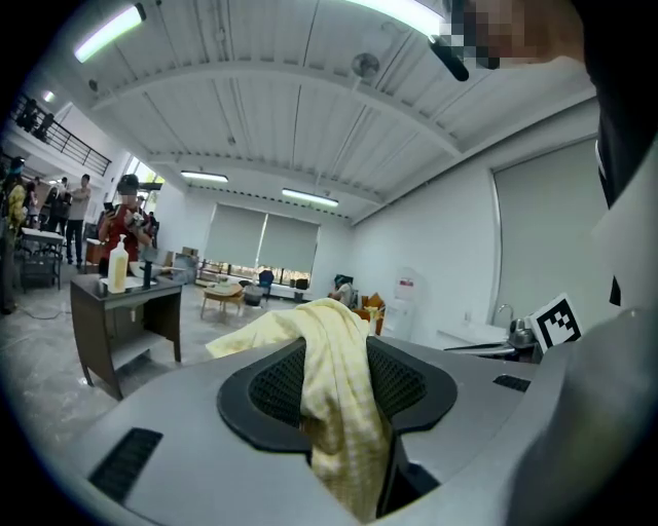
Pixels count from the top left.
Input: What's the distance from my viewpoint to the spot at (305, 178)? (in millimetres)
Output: 2719 mm
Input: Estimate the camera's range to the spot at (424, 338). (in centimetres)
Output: 172.7 cm
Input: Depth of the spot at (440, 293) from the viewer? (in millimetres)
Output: 1661 mm
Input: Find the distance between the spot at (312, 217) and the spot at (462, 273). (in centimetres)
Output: 368.4 cm
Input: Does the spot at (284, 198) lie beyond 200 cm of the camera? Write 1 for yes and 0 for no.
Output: 1
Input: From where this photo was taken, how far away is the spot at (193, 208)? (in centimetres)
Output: 337.3 cm
